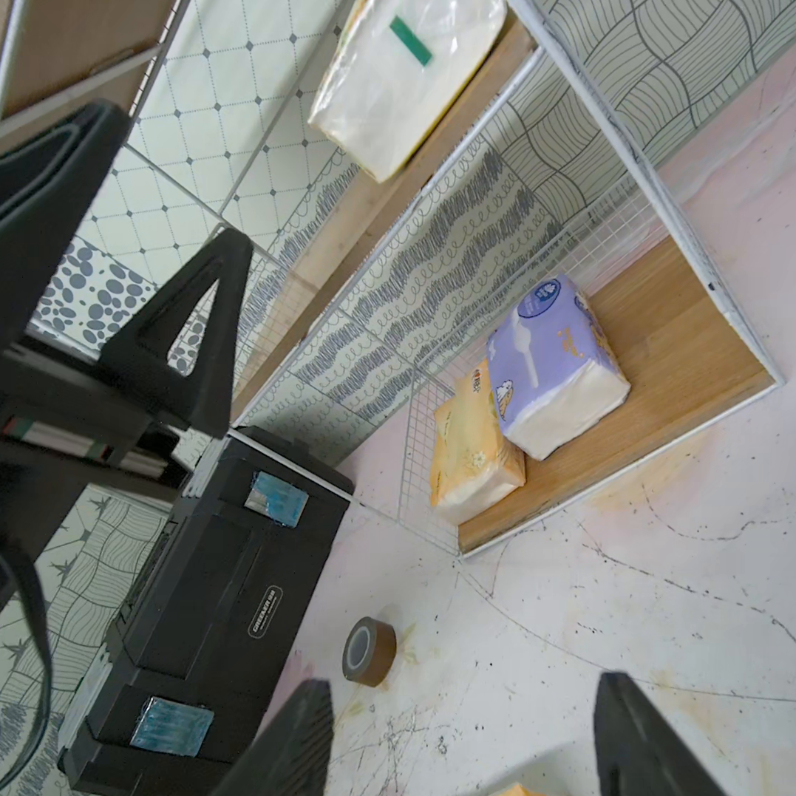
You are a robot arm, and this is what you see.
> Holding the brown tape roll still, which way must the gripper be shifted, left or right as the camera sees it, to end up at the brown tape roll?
left
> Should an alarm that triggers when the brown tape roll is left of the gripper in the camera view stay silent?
no
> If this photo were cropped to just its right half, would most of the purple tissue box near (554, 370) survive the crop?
yes
